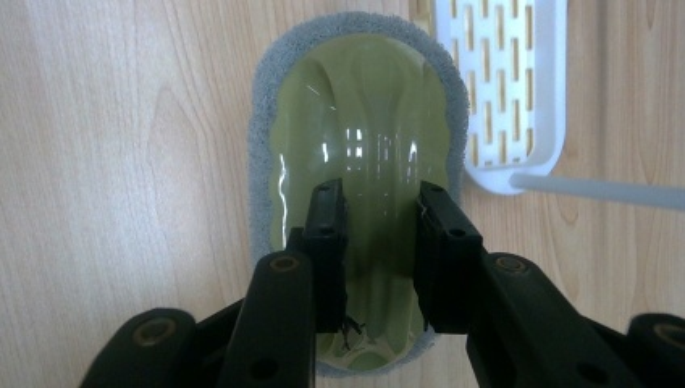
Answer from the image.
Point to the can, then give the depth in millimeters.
not found
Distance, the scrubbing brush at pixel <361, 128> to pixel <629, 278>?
252 mm
